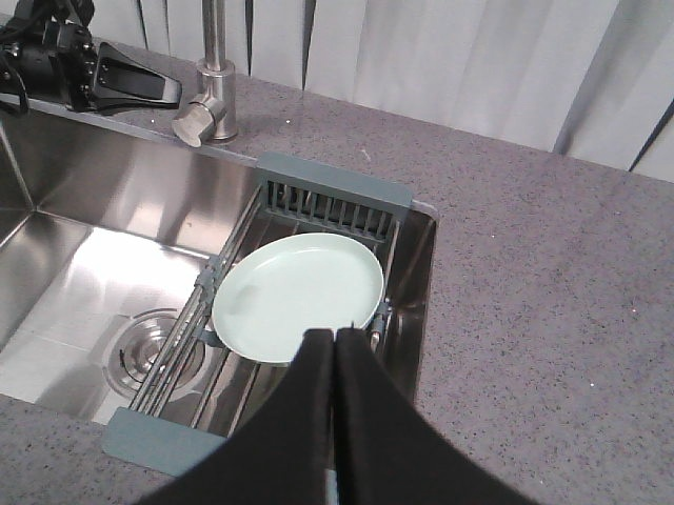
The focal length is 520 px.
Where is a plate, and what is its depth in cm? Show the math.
Position in the image: (305, 281)
Endpoints: (217, 332), (375, 257)
Apparent size = √((375 - 217)² + (332 - 257)²) = 175 px
Real size ≈ 17.9 cm
Distance = focal length · real size / apparent size = 520 · 17.9 / 175 = 53.2 cm
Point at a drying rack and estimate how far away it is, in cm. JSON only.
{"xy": [300, 195], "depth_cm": 63.9}
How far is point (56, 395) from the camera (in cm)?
62.6
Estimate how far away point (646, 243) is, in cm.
61.8
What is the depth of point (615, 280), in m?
0.57
